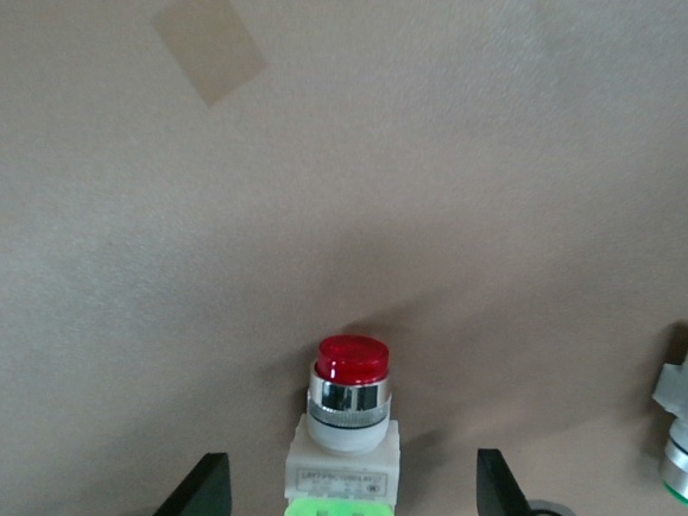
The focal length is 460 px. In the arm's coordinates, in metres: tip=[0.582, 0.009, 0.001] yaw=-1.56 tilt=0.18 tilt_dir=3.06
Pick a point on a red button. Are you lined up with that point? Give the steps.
Red button: pixel (345, 459)
Going straight down, the gripper lands at: (355, 464)
Error right in the image ≈ -0.002 m
Error up in the image ≈ 0.010 m
Image right, in the arm's axes = (cos(yaw), sin(yaw)) = (cos(-1.56), sin(-1.56)) = (0.011, -1.000)
Image up, in the arm's axes = (-sin(yaw), cos(yaw)) = (1.000, 0.011)
Move = error right × image right + error up × image up = -0.002 × (0.011, -1.000) + 0.010 × (1.000, 0.011) = (0.010, 0.002) m
New position = tip + move = (0.582, 0.009) + (0.010, 0.002) = (0.592, 0.011) m
Distance to move = √(0.010² + 0.002²) = 0.010 m
Lined up (within 0.02 m)? 0.010 < 0.02, so yes
